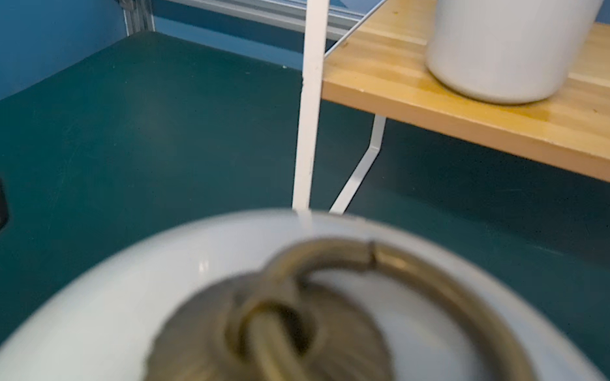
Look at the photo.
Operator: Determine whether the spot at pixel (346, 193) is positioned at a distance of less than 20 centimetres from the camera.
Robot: nope
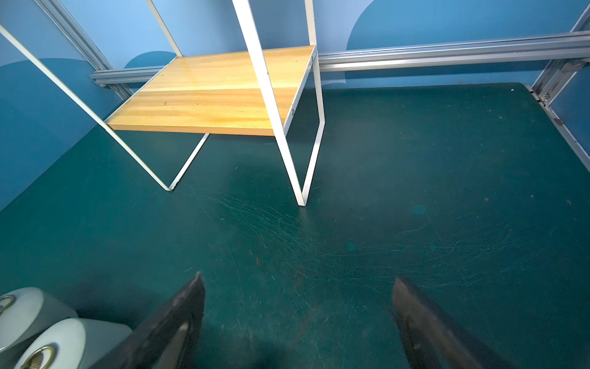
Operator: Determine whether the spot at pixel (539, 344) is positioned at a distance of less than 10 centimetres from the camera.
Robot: nope
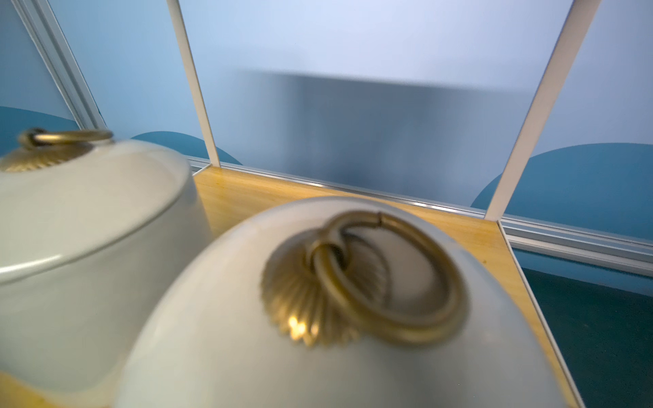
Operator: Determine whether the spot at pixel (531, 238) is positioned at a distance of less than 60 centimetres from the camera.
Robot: yep
